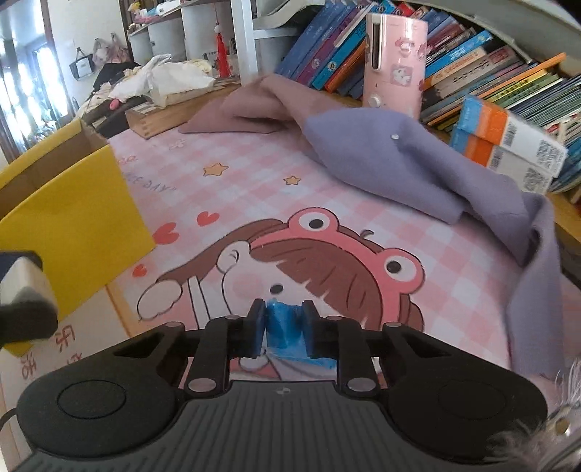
From where the picture was taken, the box at (73, 218) is about 17 cm away.
The camera depth at pixel (170, 130) is 49 cm.
A straight line from the box at (73, 218) to the mat at (327, 203) would be 25 cm long.
The mat at (327, 203) sits 29 cm from the camera.
Between pixel (343, 13) and pixel (254, 348), the lens is nearest to pixel (254, 348).
In terms of distance to the camera, between pixel (482, 324) and pixel (178, 36) the larger belongs to pixel (178, 36).
